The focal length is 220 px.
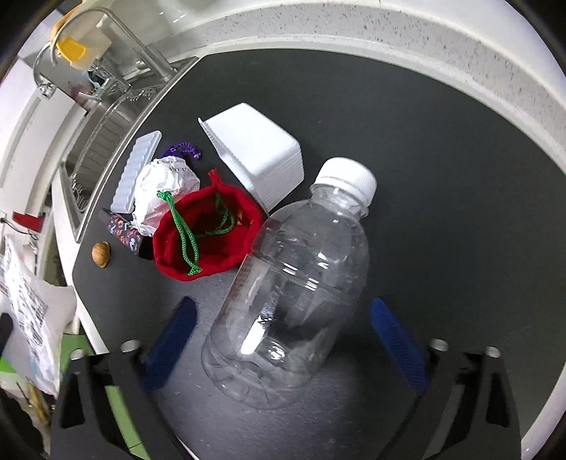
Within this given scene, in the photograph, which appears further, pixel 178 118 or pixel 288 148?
pixel 178 118

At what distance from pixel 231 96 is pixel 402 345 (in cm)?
26.7

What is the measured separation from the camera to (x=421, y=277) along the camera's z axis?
115 millimetres

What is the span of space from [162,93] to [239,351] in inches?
15.72

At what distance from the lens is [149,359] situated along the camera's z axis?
0.061 meters

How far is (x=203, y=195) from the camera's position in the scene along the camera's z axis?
111 millimetres

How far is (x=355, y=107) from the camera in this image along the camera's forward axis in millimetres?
155

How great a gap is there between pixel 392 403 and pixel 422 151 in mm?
181

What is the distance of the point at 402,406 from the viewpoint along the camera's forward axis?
96 millimetres

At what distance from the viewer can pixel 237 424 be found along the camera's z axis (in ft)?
0.393

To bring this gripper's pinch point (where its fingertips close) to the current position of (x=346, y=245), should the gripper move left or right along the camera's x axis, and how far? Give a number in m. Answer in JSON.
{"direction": "right", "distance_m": 0.024}

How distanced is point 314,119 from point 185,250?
5.69 inches

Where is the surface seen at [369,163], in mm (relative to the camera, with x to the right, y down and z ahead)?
(61, -55, 141)

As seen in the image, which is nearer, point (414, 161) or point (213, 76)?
point (414, 161)

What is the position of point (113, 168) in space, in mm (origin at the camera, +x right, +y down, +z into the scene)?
(-271, -113, 249)

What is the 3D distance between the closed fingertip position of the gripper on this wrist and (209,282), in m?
0.062

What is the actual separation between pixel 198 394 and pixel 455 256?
0.218 m

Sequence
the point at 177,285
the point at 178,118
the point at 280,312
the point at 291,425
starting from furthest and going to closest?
the point at 178,118
the point at 177,285
the point at 291,425
the point at 280,312

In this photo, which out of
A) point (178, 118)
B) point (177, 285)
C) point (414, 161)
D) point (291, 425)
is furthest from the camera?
point (178, 118)

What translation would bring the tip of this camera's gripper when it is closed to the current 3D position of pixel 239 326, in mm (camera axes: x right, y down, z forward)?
(-20, -1, -46)

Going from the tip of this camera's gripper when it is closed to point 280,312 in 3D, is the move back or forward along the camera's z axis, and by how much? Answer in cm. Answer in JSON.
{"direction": "back", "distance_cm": 4.8}

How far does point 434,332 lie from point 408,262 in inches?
1.97

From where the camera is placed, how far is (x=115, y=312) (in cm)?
17.9

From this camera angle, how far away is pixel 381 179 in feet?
0.447

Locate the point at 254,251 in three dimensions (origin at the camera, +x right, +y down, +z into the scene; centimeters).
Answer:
(-1.4, 0.5, 9.8)

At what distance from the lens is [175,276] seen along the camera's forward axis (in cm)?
10.5

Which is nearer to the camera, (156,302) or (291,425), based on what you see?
(291,425)
